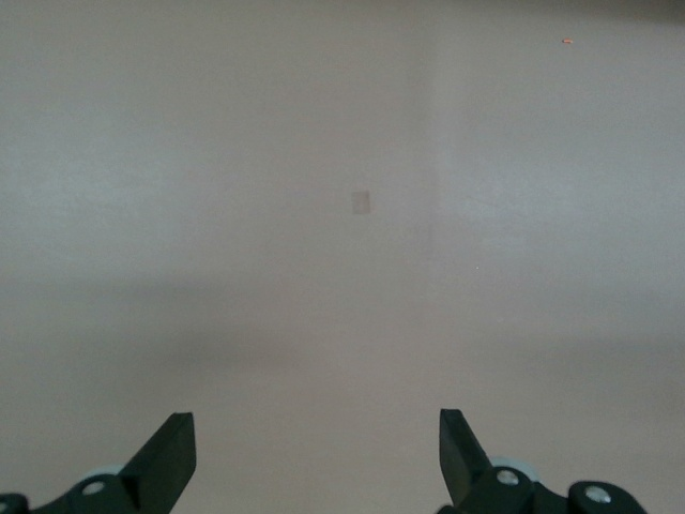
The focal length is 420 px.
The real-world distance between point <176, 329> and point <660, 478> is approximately 28 in.
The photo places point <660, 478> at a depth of 23 in.
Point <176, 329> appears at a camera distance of 22 in.
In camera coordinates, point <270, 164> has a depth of 21 in.
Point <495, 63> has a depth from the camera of 21 in.
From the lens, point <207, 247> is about 22 in away.
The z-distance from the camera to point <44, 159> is 21 in.
